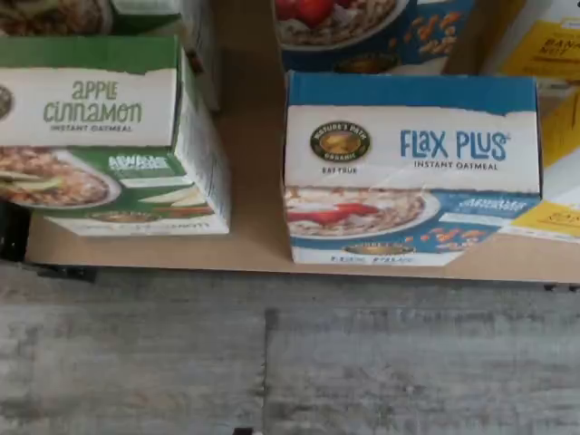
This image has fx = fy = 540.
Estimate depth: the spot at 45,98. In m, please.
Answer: Approximately 0.28 m.
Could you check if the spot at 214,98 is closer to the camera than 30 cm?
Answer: nope
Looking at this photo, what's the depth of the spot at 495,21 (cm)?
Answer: I'd estimate 45 cm.
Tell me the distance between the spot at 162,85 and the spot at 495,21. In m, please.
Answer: That's roughly 0.30 m.
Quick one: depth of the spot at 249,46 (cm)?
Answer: Roughly 50 cm.
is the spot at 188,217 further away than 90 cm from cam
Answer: nope
